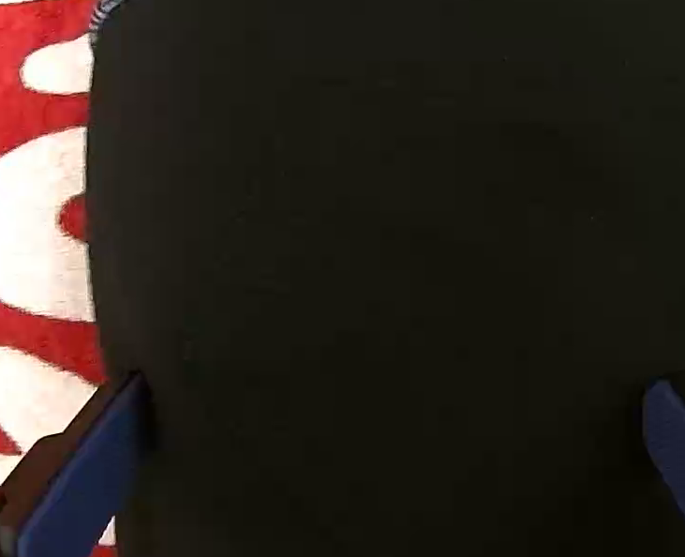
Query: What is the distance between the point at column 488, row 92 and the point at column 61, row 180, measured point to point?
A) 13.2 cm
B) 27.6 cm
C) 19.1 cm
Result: A
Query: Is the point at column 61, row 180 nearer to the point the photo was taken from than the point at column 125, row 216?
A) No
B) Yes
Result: A
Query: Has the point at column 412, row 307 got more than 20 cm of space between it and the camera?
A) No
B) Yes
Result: A
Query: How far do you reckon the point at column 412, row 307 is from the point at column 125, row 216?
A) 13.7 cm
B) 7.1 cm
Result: B
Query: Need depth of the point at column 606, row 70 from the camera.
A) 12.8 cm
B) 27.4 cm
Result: A
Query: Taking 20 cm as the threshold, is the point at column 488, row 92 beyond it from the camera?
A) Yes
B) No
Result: B
